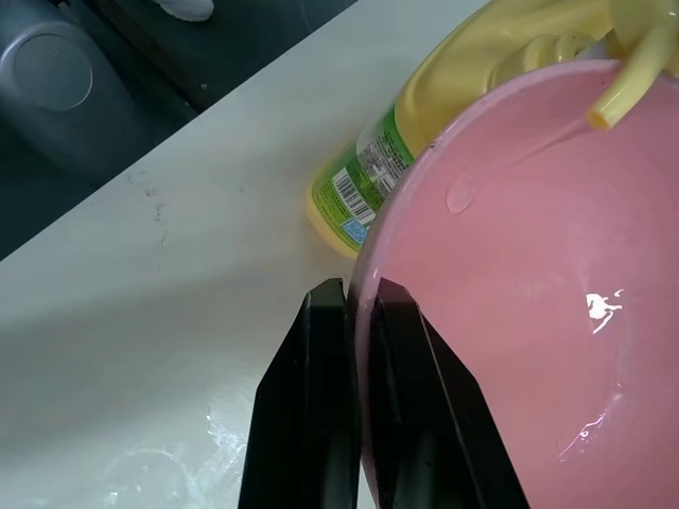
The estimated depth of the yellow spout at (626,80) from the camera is 9.1 centimeters.
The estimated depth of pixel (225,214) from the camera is 26.1 centimeters.
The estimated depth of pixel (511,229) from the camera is 13.5 centimeters.
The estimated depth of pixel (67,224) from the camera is 22.3 centimeters.
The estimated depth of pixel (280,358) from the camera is 7.0 centimeters.
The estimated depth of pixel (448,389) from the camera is 6.5 centimeters.
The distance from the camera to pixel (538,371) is 14.6 centimeters.
